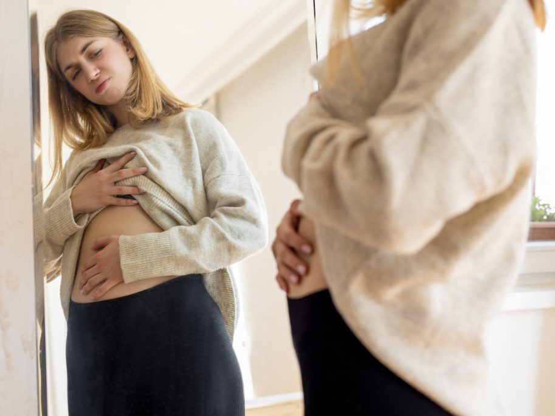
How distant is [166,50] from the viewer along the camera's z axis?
3.40 feet

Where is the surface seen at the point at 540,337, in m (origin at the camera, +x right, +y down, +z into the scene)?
(0.63, 0.31, 1.25)

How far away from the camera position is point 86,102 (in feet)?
3.33

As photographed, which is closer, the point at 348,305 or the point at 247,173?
the point at 348,305

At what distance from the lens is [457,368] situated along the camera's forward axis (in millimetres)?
500

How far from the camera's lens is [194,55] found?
3.45ft

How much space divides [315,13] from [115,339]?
763mm

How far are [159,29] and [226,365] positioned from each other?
67 cm

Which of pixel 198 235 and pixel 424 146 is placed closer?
pixel 424 146

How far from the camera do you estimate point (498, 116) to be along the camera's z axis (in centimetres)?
41

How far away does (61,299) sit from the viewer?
1014 mm

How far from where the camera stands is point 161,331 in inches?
37.0

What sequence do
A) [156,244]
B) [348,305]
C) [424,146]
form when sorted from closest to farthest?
[424,146] < [348,305] < [156,244]

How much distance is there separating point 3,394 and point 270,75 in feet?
2.71

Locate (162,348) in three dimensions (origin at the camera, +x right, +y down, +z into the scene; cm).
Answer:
(-21, 26, 94)

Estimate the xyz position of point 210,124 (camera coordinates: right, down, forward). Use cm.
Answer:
(-13, -16, 102)

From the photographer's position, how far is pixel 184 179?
0.97 m

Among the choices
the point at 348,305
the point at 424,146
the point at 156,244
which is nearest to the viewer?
the point at 424,146

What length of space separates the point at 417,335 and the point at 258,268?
1.75 ft

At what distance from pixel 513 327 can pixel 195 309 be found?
0.77 meters

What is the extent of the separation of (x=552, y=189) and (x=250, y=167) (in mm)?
822

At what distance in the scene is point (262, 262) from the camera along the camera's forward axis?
1.00 m
